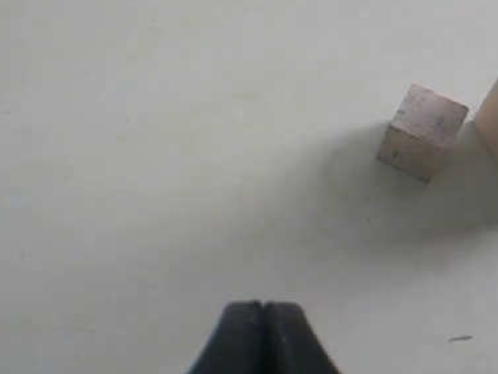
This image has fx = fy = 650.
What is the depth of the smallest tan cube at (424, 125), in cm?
41.7
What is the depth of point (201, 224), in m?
0.404
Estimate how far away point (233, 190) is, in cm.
41.7
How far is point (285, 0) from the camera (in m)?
0.500
